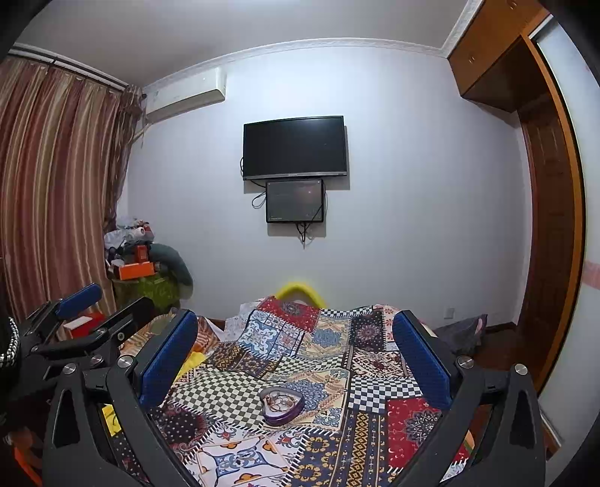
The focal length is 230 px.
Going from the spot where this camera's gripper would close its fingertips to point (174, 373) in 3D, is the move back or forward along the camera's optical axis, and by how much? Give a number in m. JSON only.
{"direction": "back", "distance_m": 0.044}

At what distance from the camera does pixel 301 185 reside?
1.501 metres

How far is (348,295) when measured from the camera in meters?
1.610

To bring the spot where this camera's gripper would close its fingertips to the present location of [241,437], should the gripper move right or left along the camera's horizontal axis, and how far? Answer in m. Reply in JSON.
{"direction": "left", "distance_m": 0.103}

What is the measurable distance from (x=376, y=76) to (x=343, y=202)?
1.078 m

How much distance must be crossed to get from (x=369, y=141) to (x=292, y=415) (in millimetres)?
1611

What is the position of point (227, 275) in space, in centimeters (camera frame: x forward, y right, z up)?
(176.2, -51.2, -22.1)

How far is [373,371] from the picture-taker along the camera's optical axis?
549 mm

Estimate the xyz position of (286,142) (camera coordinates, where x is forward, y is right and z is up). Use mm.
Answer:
(1479, -44, 724)

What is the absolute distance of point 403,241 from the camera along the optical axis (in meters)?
1.487

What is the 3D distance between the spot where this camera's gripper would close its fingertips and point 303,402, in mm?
422

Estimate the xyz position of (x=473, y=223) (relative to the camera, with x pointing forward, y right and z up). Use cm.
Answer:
(135.7, 137.1, 18.7)

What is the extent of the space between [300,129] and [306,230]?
715 millimetres

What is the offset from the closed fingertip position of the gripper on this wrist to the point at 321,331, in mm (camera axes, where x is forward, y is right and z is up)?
(743, 115, -296)

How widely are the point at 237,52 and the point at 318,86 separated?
2.781ft

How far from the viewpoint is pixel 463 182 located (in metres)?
1.336

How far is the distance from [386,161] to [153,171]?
1.969 meters

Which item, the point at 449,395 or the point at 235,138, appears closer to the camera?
the point at 449,395

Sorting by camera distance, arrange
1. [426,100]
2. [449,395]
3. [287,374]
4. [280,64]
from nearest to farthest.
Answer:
[449,395], [287,374], [426,100], [280,64]

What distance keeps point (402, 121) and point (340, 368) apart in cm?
163.7

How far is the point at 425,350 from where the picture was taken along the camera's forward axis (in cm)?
8.6

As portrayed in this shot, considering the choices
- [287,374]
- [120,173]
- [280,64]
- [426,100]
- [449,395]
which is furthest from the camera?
[120,173]

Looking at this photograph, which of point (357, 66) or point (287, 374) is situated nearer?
point (287, 374)

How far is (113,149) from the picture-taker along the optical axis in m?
1.541

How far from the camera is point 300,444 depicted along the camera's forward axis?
296mm

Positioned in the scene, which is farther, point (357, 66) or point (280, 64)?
point (280, 64)

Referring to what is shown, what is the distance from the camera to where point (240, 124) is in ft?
5.222
